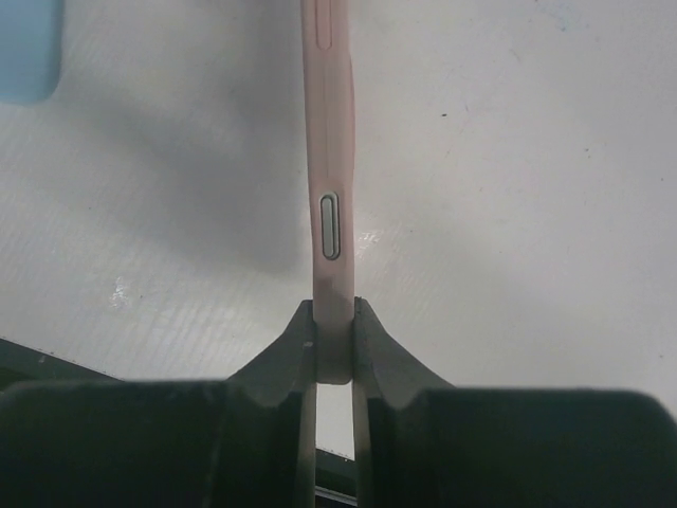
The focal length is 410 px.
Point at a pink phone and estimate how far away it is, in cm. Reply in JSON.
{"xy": [328, 68], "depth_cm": 10.7}
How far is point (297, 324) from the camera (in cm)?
11.7
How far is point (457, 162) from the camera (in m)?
0.242
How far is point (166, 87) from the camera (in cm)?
18.6
